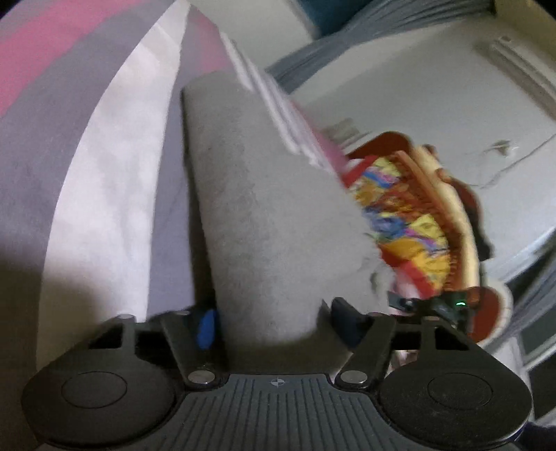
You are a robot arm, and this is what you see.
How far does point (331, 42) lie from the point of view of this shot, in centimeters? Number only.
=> 142
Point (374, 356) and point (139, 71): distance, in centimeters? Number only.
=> 21
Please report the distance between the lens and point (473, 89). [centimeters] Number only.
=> 122
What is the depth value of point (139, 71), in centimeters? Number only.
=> 13
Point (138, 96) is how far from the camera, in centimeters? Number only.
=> 12
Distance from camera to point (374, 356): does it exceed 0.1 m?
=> No.
